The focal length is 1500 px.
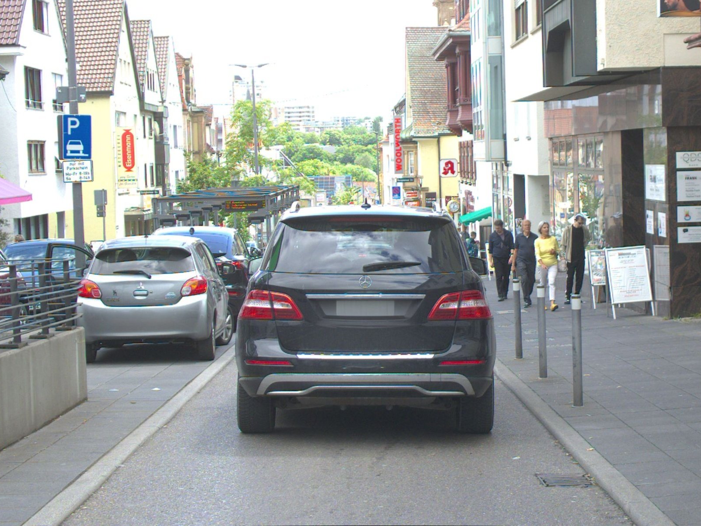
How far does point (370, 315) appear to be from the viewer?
1045 cm

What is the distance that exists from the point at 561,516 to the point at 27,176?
154 feet

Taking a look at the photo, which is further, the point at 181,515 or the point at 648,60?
the point at 648,60

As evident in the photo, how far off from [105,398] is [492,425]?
448 centimetres

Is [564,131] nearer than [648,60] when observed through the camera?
No

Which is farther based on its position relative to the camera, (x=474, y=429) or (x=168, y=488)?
(x=474, y=429)

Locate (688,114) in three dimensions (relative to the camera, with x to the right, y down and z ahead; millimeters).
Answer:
(4886, -2138, 21647)

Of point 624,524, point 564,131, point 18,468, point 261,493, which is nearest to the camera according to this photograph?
point 624,524

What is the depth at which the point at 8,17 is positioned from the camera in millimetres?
53600

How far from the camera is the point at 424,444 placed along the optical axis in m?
10.9

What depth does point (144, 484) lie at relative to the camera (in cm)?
922

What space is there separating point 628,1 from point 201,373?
924 centimetres

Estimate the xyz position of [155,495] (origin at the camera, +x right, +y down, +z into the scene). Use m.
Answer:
(-1.14, 1.35, 8.81)

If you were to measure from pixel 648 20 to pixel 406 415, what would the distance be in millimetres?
10881

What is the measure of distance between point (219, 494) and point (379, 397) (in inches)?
70.2

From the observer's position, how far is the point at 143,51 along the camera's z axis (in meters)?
79.7

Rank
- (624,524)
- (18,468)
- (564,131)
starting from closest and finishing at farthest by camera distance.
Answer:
(624,524) < (18,468) < (564,131)

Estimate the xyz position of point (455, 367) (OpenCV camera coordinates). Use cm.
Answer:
(70, 69, 996)

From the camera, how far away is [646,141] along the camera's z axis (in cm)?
2559

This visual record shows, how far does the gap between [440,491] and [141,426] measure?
11.4 ft

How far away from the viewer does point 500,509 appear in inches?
330

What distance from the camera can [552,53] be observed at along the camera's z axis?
29628 millimetres

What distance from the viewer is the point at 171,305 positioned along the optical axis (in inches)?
681
